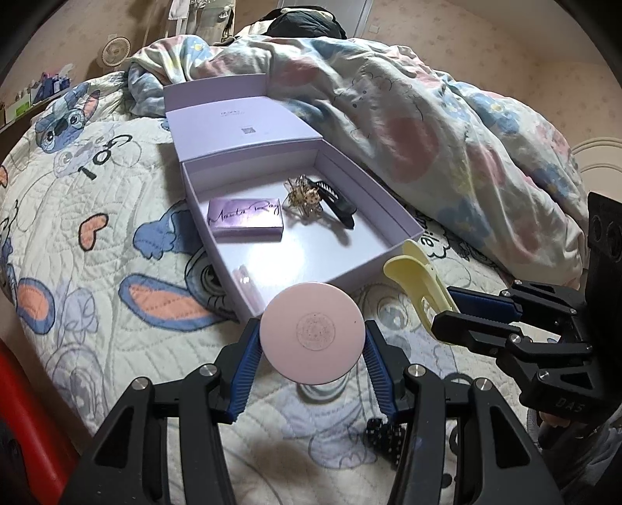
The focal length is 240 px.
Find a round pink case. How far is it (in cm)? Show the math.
Pixel: (311, 328)
Endpoints: (275, 296), (349, 369)
Size in pixels = √((349 - 275)² + (369 - 296)²) = 104 px
Real size ≈ 4.8 cm
Distance from the camera = focal length × real size / size in pixels = 240 × 4.8 / 104 = 11.1 cm
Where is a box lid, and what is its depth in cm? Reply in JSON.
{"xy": [228, 113], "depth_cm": 34.2}
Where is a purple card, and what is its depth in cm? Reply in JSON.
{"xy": [229, 216], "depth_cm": 26.2}
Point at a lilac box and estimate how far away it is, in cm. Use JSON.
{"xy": [240, 144], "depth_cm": 28.6}
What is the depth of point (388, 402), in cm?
7.0
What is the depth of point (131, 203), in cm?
25.3
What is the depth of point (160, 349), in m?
0.17
